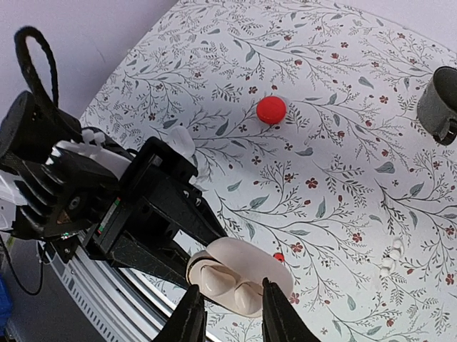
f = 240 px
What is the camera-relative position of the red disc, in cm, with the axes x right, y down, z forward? [6.9, -9.7, 37.9]
